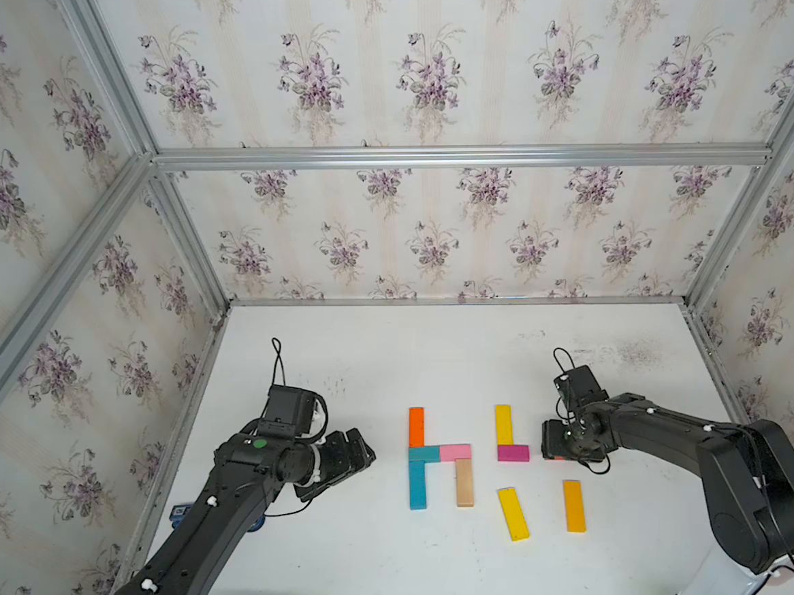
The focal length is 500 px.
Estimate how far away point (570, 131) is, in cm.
96.3
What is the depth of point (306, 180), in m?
1.03
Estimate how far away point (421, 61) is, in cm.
86.7
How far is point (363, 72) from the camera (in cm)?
87.4
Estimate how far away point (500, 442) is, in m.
0.98
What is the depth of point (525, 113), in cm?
93.4
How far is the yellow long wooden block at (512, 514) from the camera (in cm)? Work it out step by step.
Physical span ~ 9.5 cm
Endpoints: (504, 487), (521, 541)
Span in pixels = sqrt((521 - 504)**2 + (541 - 487)**2) = 57 px
Distance from the camera = focal length * physical span / span in pixels = 500 * 9.5 / 57 = 83.3 cm
